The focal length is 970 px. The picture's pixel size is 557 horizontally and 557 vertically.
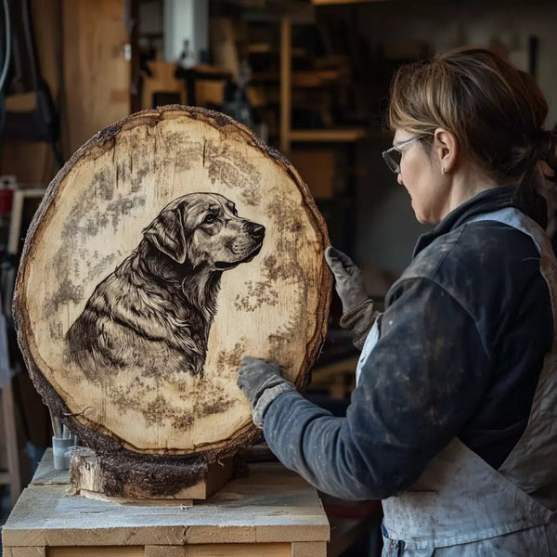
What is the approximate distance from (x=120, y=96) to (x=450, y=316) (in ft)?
8.68

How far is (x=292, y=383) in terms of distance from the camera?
2123 millimetres

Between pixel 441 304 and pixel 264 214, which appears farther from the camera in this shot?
pixel 264 214

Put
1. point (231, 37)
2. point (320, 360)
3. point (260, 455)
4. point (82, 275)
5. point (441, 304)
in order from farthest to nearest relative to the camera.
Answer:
point (231, 37) > point (320, 360) > point (260, 455) > point (82, 275) > point (441, 304)

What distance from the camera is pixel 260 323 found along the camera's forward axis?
2152 mm

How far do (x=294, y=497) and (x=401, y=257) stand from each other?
7.17 meters

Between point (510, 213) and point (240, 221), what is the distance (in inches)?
25.5

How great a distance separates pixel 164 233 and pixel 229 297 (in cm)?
20

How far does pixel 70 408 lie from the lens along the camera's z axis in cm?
216

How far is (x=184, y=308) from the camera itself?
85.6 inches

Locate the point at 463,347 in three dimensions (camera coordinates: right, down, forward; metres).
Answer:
(0.31, 0.12, 1.64)

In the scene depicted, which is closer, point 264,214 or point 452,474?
point 452,474

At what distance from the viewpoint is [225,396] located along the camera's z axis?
216cm

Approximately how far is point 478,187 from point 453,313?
0.97 feet

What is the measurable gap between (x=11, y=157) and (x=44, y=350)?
241 cm

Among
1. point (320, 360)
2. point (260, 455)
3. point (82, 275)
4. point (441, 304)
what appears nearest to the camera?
point (441, 304)

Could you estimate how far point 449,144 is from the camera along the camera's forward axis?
5.82ft

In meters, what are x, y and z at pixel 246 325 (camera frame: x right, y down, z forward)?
(-0.07, 0.10, 2.16)

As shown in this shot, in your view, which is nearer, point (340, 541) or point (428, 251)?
point (428, 251)

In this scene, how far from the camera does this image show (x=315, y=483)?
1.80 m

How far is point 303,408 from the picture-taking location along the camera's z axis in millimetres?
1861

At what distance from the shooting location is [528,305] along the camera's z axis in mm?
1711

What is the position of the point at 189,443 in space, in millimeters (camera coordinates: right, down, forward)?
(-197, 366, 2160)
